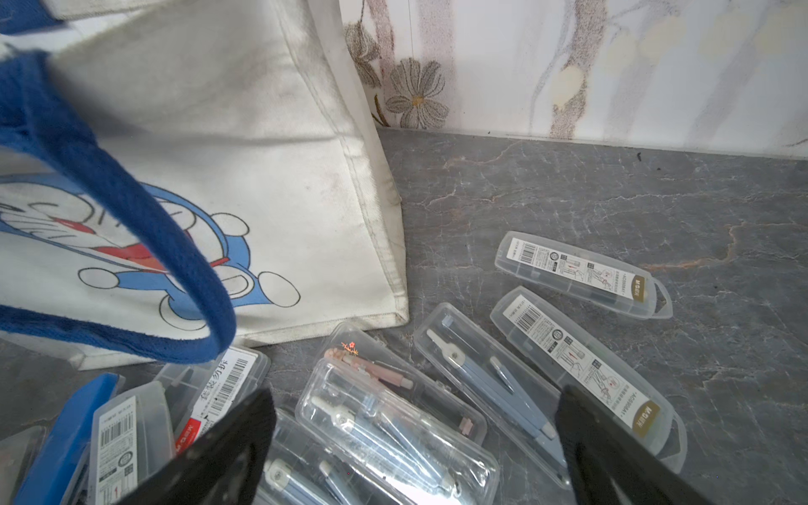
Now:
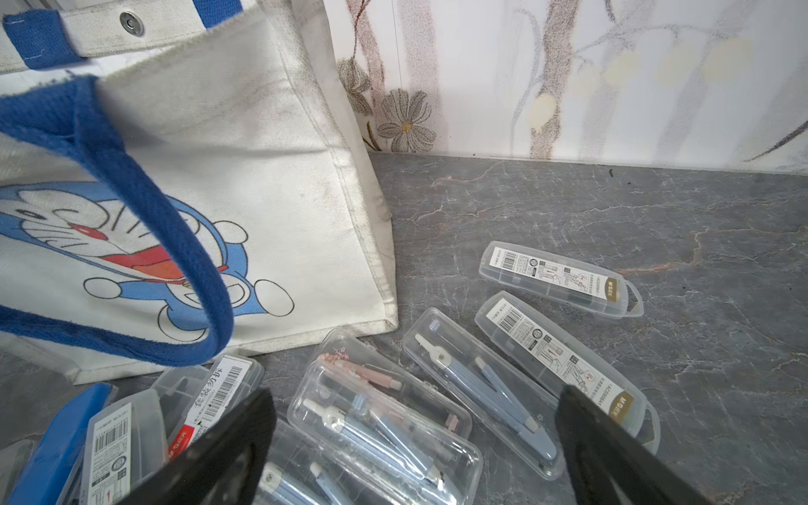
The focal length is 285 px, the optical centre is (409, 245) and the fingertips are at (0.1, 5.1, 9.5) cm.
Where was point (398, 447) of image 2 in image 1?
[410, 451]
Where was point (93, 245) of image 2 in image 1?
[82, 237]
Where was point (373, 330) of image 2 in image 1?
[382, 323]
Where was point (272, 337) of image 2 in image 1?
[278, 328]
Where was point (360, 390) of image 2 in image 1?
[370, 391]
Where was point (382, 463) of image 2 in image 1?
[393, 468]
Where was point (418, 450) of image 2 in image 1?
[431, 457]
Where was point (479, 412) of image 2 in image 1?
[494, 415]
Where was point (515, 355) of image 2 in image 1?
[533, 356]
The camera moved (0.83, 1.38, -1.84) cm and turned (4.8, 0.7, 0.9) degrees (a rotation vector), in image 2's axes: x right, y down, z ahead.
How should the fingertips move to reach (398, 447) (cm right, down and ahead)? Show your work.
In image 1: (410, 451)
Lens distortion: small
With the camera's turn undone = (410, 451) rotated by (-4.8, -0.7, -0.9) degrees = (410, 490)
Shift in y = 490 - 447 = 43 px
Pixels from centre = 490 - 245 = 245 px
Depth = (focal length · move down - pixels from centre · move ahead) / shift = (285 · 1.38 - 245 · (-1.84)) / 43 = (393.3 - (-450.8)) / 43 = 844.1 / 43 = 19.6 cm
Right of the camera ≈ -0.8 cm
Down from the camera ≈ 12.9 cm
Offset = (right, down, depth) - fingertips = (-0.8, 12.9, 19.6) - (0.1, 5.1, 9.5) = (-0.9, 7.8, 10.1) cm
If I closed now, would that point be between the fingertips? no
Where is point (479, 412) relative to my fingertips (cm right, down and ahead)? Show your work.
In image 1: (494, 415)
Lens distortion: small
With the camera's turn undone = (494, 415) rotated by (-4.8, -0.7, -0.9) degrees = (498, 447)
Shift in y = 447 - 412 = 35 px
Pixels from centre = 447 - 245 = 202 px
Depth = (focal length · move down - pixels from centre · move ahead) / shift = (285 · 1.38 - 202 · (-1.84)) / 35 = (393.3 - (-371.68)) / 35 = 764.98 / 35 = 21.9 cm
Right of the camera ≈ 5.3 cm
Down from the camera ≈ 12.0 cm
Offset = (right, down, depth) - fingertips = (5.3, 12.0, 21.9) - (0.1, 5.1, 9.5) = (5.2, 6.9, 12.4) cm
If I closed now, would that point be between the fingertips? no
